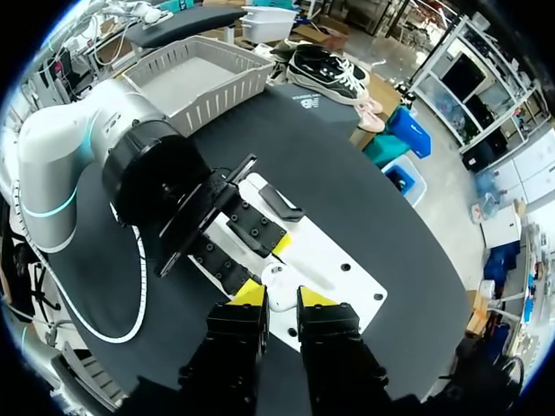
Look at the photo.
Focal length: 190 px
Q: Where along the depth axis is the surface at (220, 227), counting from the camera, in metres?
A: Around 0.256m.
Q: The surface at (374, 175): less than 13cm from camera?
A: No.
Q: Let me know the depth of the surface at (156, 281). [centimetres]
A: Around 22.6cm.
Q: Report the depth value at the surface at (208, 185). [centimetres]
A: Around 14.4cm.
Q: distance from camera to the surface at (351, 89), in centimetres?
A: Around 50.8cm.
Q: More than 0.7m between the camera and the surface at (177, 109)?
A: No.
